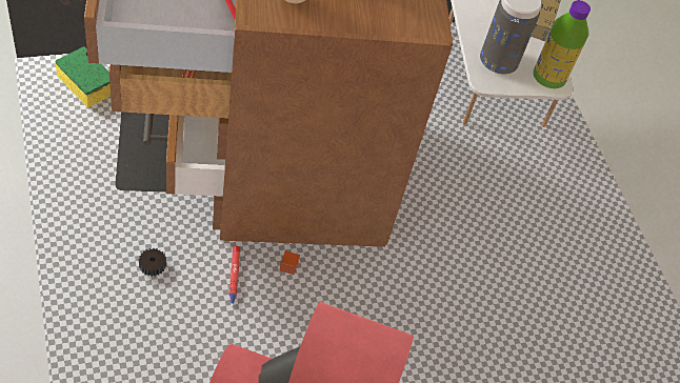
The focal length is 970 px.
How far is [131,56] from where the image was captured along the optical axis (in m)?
1.16

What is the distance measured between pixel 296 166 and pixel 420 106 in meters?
0.20

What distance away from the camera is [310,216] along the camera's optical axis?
141.8 cm

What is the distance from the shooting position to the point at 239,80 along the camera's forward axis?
118.0 centimetres

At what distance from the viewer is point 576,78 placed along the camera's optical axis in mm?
2783

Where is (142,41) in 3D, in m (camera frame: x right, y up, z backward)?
(-0.229, 0.174, -1.141)

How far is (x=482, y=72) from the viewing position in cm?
160.2

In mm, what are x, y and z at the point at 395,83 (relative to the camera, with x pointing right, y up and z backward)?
(68, 133, -1196)

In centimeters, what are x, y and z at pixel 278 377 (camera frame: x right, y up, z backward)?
(-5.6, -16.9, -88.5)

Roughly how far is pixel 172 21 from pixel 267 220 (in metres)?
0.34

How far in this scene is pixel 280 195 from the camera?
137.3cm

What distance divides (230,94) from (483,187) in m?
0.54

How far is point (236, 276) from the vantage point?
1.42 meters

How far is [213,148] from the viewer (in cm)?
143.7

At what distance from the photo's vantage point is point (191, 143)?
4.716 feet
